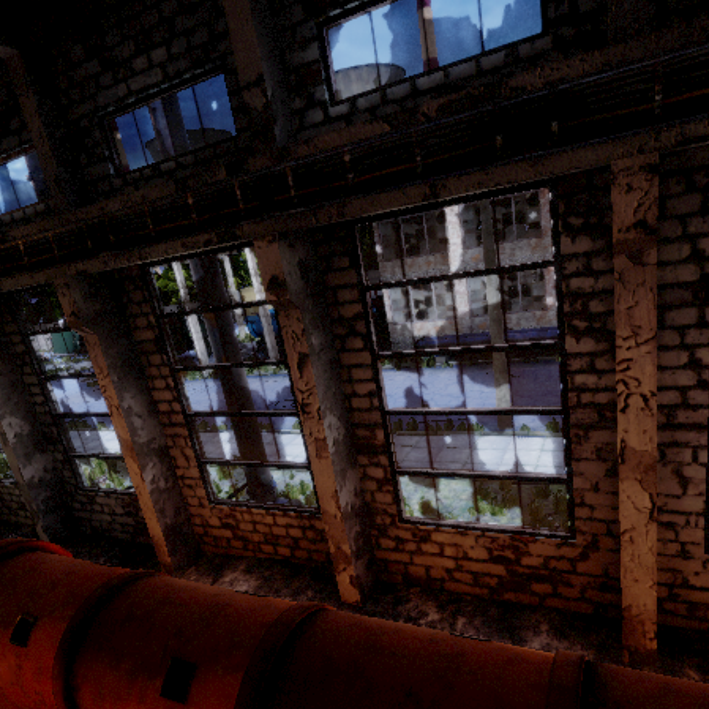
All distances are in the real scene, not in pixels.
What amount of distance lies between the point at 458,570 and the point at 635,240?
5.91 m

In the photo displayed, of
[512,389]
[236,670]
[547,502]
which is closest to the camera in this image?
[236,670]

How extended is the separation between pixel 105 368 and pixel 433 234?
29.8 meters

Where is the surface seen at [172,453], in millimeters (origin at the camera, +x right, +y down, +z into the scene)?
(-3932, 2196, 10865)

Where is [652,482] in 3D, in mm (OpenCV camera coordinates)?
(3592, 1552, 5897)

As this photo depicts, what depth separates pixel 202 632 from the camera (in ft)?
18.7

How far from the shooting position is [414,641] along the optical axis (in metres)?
4.98

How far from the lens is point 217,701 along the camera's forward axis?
16.6ft

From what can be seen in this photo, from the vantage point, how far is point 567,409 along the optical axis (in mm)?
6947

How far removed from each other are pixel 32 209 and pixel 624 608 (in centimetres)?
1269

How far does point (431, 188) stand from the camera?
604 centimetres

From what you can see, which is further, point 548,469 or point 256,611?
point 548,469

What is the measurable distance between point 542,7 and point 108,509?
13151 mm

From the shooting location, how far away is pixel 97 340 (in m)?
9.69

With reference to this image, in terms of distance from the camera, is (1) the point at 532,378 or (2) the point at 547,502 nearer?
(2) the point at 547,502

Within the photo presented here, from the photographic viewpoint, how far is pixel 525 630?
746 cm

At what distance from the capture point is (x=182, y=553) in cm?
1092

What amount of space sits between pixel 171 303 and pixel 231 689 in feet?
197

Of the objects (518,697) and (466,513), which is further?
(466,513)

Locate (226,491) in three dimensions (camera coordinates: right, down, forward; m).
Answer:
(-3.69, 4.02, 14.36)

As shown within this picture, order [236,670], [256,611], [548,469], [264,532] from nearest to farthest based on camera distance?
[236,670], [256,611], [264,532], [548,469]

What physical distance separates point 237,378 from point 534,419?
10591mm

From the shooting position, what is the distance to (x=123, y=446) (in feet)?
33.6
